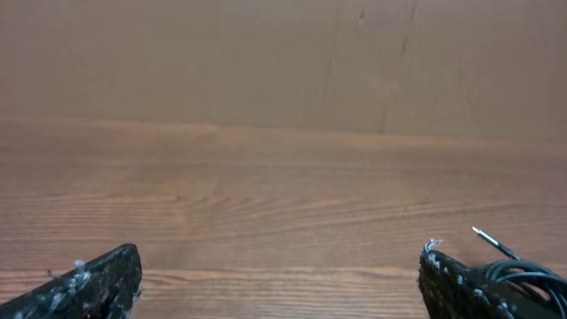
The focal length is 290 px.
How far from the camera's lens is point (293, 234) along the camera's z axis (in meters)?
0.351

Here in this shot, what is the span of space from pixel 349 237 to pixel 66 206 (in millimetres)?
355

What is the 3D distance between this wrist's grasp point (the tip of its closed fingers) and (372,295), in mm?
235

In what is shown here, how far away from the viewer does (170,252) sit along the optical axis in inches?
12.23

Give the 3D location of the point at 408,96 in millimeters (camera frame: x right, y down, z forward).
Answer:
(272, -139, 627)

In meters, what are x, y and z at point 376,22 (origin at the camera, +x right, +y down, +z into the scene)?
(0.178, -0.264, 0.550)

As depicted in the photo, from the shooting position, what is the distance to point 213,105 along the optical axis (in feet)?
1.967

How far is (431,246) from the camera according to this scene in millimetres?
352

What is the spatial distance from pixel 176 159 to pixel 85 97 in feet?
0.880

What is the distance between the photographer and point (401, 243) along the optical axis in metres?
0.354

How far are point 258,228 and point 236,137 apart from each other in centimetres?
25.6

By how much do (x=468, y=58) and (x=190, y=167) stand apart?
596mm

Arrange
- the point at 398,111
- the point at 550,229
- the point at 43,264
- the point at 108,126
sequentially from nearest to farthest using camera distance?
the point at 43,264 → the point at 550,229 → the point at 108,126 → the point at 398,111

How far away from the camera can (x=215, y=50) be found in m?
0.549

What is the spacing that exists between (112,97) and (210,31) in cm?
23.9

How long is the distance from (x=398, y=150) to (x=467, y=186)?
0.143 metres

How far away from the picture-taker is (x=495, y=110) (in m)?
0.662

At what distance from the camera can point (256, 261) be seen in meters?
0.310

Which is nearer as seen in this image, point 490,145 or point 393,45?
point 393,45

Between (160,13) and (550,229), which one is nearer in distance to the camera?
(550,229)

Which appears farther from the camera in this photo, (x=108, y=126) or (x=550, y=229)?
(x=108, y=126)

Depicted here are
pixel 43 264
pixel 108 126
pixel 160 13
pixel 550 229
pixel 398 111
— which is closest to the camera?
pixel 43 264

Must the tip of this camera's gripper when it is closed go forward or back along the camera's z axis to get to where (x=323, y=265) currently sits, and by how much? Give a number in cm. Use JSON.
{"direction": "forward", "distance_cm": 22.0}

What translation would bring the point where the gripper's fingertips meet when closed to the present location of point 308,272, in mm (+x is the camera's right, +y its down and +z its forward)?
(27, 86, 210)

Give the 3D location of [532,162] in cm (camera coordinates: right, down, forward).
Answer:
(51.5, 0.6, 59.2)

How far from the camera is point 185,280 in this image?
0.283 metres

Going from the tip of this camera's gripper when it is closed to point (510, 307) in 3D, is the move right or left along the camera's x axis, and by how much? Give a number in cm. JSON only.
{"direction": "right", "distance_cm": 4.9}
